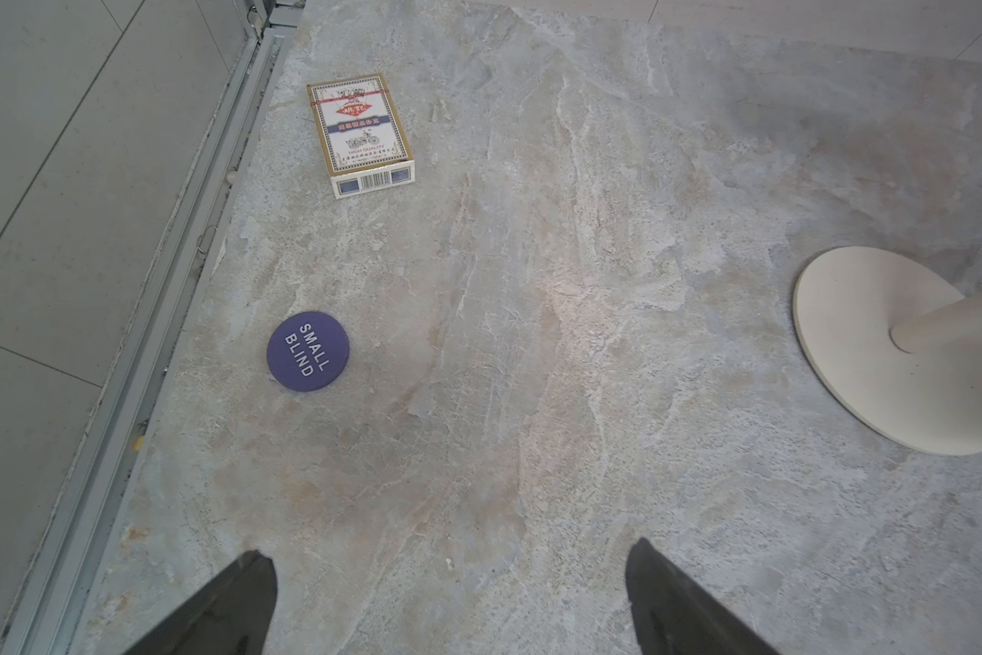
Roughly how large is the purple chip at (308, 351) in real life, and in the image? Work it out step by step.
Actual span ≈ 4.7 cm
Edge pixels: (281, 324), (335, 378)
Span in the image = √((335 - 281)² + (378 - 324)²) = 76 px
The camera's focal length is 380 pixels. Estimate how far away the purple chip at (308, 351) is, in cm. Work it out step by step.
Depth = focal length · actual span / span in the image = 380 · 4.7 / 76 = 23.5 cm
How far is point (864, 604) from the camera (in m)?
0.19
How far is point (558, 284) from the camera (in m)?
0.25
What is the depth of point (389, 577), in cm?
18.5
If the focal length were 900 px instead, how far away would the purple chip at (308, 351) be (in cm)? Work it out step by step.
Depth = focal length · actual span / span in the image = 900 · 4.7 / 76 = 55.7 cm
